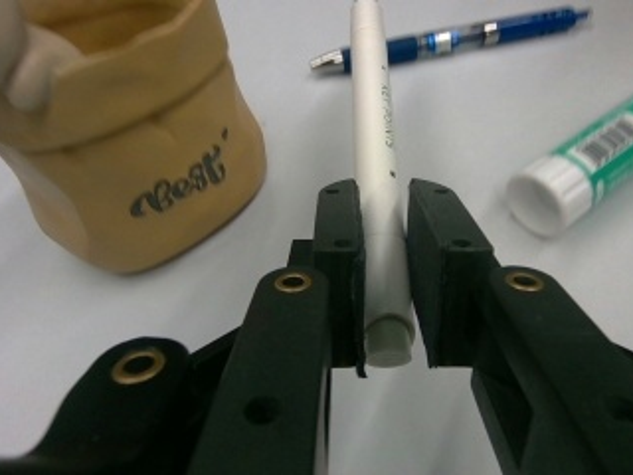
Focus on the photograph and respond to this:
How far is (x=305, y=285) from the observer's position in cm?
7.4

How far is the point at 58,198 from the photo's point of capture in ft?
0.430

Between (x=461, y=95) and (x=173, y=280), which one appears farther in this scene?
(x=461, y=95)

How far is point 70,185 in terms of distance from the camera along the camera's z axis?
12.5 centimetres

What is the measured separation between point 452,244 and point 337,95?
0.491ft

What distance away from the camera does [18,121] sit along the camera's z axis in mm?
108

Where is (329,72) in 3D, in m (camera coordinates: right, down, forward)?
(0.007, -0.085, 0.221)

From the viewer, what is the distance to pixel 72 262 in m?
0.172

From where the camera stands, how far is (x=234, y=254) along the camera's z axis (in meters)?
0.164

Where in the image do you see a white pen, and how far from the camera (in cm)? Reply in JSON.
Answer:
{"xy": [374, 187], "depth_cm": 10.8}

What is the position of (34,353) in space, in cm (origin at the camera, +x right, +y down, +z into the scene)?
(-9.5, 3.9, 15.2)

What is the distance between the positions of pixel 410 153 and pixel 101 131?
117 mm

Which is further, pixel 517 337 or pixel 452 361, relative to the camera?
pixel 452 361

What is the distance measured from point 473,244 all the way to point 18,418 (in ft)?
0.481

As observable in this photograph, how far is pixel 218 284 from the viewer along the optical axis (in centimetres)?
15.8

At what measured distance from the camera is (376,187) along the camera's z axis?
4.23 inches

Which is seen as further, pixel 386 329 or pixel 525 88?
pixel 525 88

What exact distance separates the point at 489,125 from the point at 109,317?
0.558 feet
